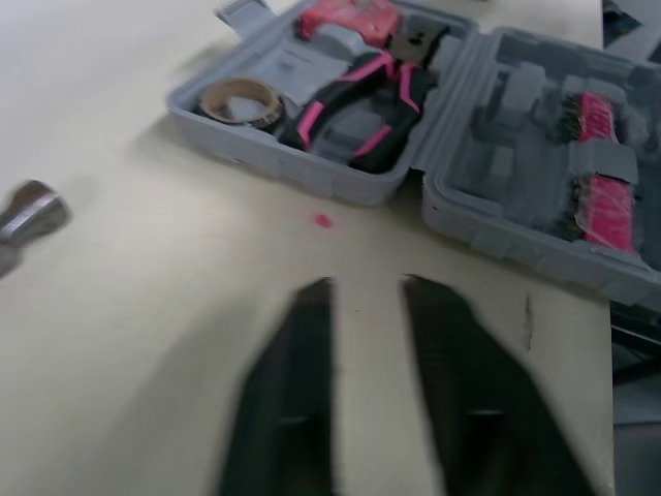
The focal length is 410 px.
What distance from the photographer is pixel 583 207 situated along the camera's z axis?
16.9 centimetres

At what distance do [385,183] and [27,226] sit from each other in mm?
140

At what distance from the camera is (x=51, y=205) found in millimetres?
158

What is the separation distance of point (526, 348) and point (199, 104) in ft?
0.591

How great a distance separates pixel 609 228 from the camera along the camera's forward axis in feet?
0.529

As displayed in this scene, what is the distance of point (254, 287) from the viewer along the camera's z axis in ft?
0.519

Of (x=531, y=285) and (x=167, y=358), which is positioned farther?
(x=531, y=285)

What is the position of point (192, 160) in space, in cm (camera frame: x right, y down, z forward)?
(-6.9, -4.3, 20.1)

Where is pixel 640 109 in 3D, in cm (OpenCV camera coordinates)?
(18.8, -8.5, 24.6)

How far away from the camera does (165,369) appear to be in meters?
0.133

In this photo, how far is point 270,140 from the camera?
18.0 cm

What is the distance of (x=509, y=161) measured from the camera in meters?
0.193

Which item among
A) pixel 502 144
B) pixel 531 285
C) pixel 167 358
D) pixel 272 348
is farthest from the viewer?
pixel 502 144

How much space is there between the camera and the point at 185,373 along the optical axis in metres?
0.133

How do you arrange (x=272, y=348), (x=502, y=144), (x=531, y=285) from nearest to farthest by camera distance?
(x=272, y=348), (x=531, y=285), (x=502, y=144)

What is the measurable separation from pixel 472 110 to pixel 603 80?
0.418ft

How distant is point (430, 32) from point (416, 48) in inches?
1.00

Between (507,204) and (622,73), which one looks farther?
(622,73)

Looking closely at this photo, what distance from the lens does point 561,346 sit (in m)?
0.153

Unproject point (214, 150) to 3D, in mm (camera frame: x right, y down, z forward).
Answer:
(-56, -46, 193)

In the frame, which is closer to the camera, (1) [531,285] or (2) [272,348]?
(2) [272,348]

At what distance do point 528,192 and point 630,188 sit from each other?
41mm

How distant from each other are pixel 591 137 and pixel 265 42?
18.2 cm
